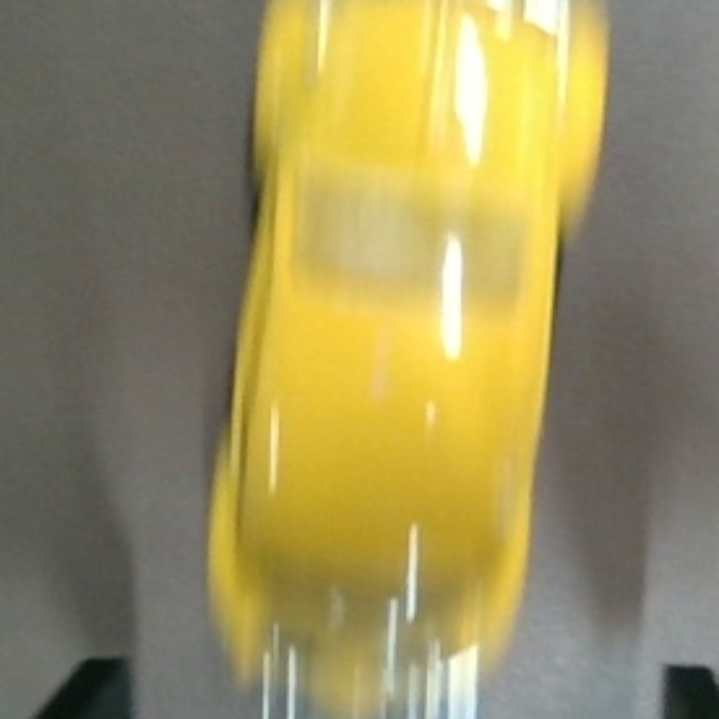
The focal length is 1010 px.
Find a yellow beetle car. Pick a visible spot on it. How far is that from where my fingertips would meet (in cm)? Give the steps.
Where the fingertips would meet: at (406, 696), depth ≈ 16.4 cm
Yellow beetle car: at (405, 368), depth ≈ 11.9 cm
Forward = object depth - fingertip depth = 11.9 - 16.4 = -4.5 cm
Right of the fingertips ≈ 0.3 cm
Down from the fingertips ≈ -5.5 cm
Straight-line distance = √(forward² + right² + down²) = √((-4.5)² + 0.3² + (-5.5)²) = 7.1 cm
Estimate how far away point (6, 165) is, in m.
0.148
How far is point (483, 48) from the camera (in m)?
0.118
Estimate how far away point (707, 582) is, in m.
0.167
